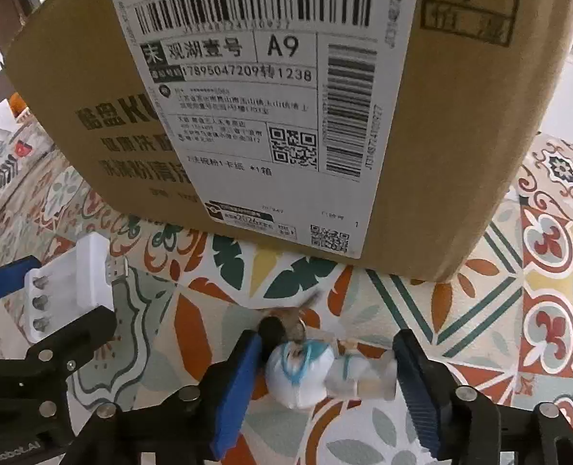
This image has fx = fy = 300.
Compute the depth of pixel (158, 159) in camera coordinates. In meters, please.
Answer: 0.115 m
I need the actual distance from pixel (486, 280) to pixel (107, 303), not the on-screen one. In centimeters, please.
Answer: 19.3 cm
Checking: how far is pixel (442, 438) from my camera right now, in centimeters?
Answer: 5.3 cm
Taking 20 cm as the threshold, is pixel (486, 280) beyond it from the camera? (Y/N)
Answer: N
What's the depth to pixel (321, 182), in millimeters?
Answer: 94 mm
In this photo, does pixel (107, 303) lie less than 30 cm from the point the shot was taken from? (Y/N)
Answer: Y
